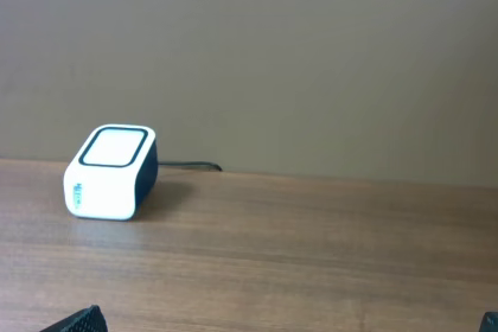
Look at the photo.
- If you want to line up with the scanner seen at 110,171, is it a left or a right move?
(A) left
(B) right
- A
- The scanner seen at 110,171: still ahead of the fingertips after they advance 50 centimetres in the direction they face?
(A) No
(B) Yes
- A
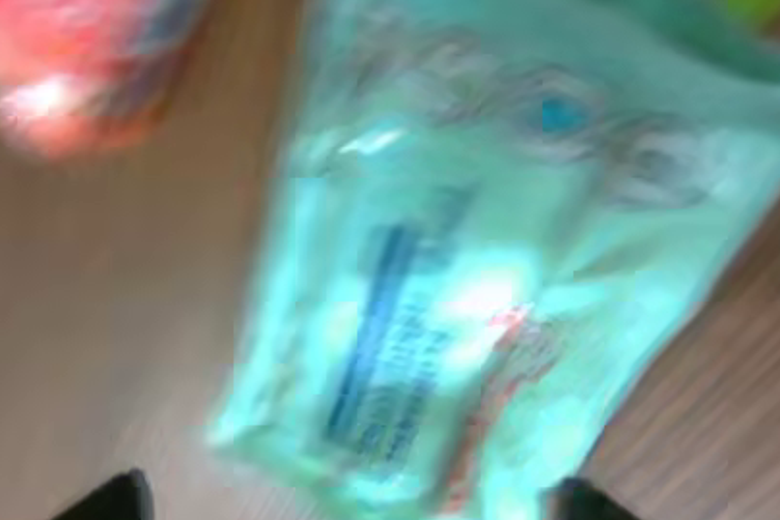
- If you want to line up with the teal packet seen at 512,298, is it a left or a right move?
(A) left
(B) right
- B
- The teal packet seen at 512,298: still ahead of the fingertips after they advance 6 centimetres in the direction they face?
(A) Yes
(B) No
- B
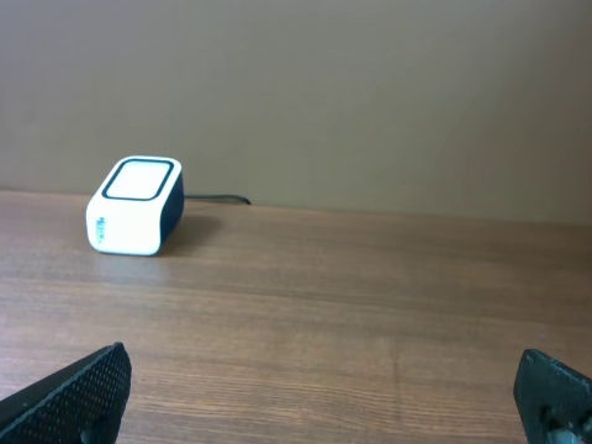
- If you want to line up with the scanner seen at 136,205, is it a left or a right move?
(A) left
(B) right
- A
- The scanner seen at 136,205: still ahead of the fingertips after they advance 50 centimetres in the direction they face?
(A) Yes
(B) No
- B
